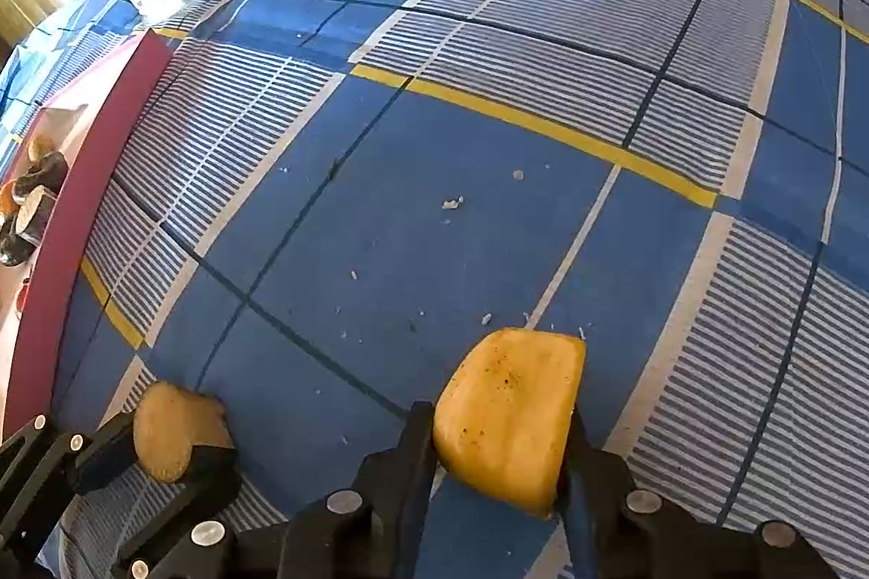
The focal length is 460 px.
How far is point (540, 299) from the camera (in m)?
0.137
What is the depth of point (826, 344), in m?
0.116
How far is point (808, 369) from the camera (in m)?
0.115
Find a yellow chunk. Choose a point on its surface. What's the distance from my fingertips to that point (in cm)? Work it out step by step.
Where the fingertips would meet: pixel (496, 418), depth ≈ 12.9 cm
Yellow chunk: pixel (500, 429), depth ≈ 9.5 cm
Forward = object depth − fingertip depth = 9.5 − 12.9 = -3.4 cm
Right of the fingertips ≈ 0.1 cm
Down from the fingertips ≈ -0.7 cm
Total distance = √(forward² + right² + down²) = √((-3.4)² + 0.1² + (-0.7)²) = 3.5 cm
